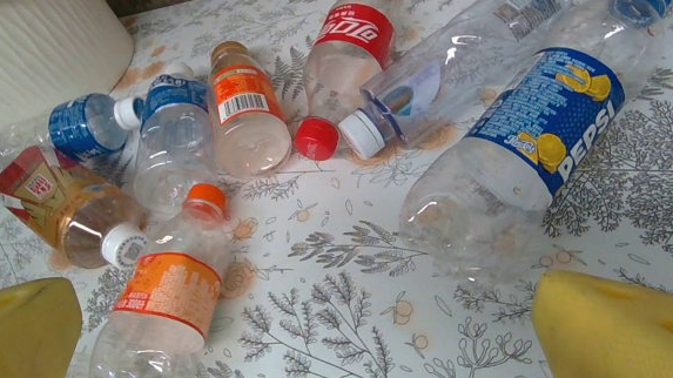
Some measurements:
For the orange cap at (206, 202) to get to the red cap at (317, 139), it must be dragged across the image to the right.
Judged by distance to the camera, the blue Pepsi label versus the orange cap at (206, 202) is closer.
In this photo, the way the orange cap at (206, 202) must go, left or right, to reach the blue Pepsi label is right.
